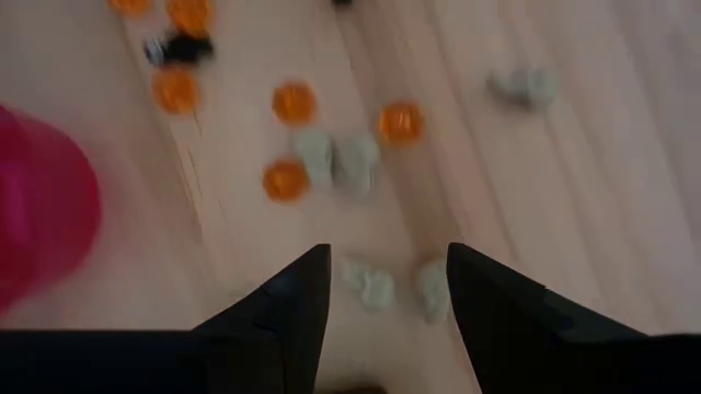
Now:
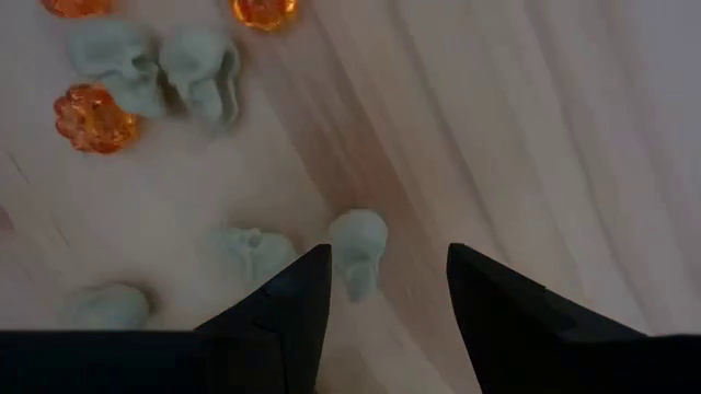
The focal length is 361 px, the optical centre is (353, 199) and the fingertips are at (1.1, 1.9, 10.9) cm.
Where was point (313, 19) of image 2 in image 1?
[425, 138]
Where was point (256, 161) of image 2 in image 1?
[378, 221]
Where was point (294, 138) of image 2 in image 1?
[402, 209]
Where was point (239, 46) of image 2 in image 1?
[381, 151]
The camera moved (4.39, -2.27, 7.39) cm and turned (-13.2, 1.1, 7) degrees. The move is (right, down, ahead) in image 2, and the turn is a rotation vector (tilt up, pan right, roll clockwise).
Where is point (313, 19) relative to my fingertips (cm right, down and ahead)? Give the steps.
Same point in image 1: (425, 138)
Lens distortion: small
Corrected for the turn = (425, 138) rotated by (13.2, -1.1, -7) degrees = (409, 39)
Parallax in x = 409 - 313 = 96 px
Pixels from centre = 409 - 353 = 56 px
Depth = (focal length * move right - pixels from centre * move ahead) / parallax = (361 * 4.39 - 56 * 7.39) / 96 = (1584.79 - 413.84) / 96 = 1170.95 / 96 = 12.2 cm
Right of the camera = (x - centre x) * depth / focal length = (313 - 353) * 12.2 / 361 = -1.4 cm
Down from the camera = (y - centre y) * depth / focal length = (19 - 199) * 12.2 / 361 = -6.1 cm
From the fingertips = (right, down, depth) - fingertips = (-1.4, -6.1, 12.2) - (1.1, 1.9, 10.9) = (-2.5, -8.0, 1.3) cm
Between the fingers? no
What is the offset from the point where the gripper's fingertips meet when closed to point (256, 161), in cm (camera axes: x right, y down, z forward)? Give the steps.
Same point in image 1: (378, 221)
Lens distortion: small
Corrected for the turn = (378, 221) rotated by (13.2, -1.1, -7) degrees = (369, 135)
Parallax in x = 369 - 256 = 113 px
Pixels from centre = 369 - 353 = 16 px
Depth = (focal length * move right - pixels from centre * move ahead) / parallax = (361 * 4.39 - 16 * 7.39) / 113 = (1584.79 - 118.24) / 113 = 1466.55 / 113 = 13.0 cm
Right of the camera = (x - centre x) * depth / focal length = (256 - 353) * 13.0 / 361 = -3.5 cm
Down from the camera = (y - centre y) * depth / focal length = (161 - 199) * 13.0 / 361 = -1.4 cm
From the fingertips = (right, down, depth) - fingertips = (-3.5, -1.4, 13.0) - (1.1, 1.9, 10.9) = (-4.6, -3.3, 2.1) cm
Between the fingers? no
